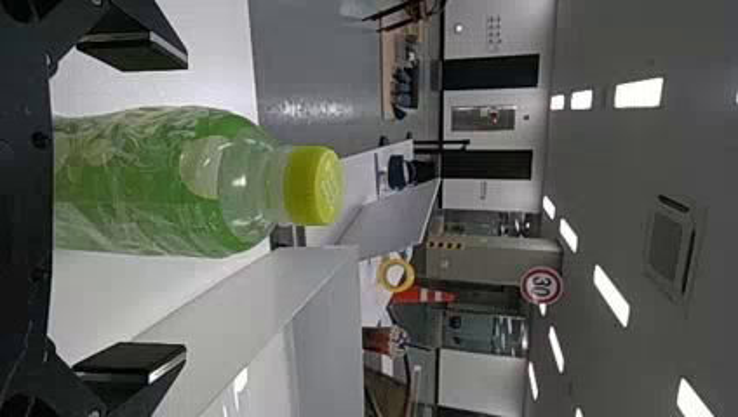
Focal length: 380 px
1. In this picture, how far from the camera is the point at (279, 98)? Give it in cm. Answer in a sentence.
The distance from the camera to the point at (279, 98) is 254.4 cm.
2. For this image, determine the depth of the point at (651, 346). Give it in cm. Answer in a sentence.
The distance from the camera to the point at (651, 346) is 362.6 cm.
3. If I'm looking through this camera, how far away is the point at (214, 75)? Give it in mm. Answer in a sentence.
The estimated depth of the point at (214, 75) from the camera is 311 mm.
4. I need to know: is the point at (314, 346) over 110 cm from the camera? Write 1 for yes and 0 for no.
0
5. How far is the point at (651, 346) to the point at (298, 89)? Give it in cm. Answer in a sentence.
Measured point to point, the point at (651, 346) and the point at (298, 89) are 404.6 cm apart.
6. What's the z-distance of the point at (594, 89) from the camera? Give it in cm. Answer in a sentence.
The point at (594, 89) lies at roughly 594.9 cm from the camera.
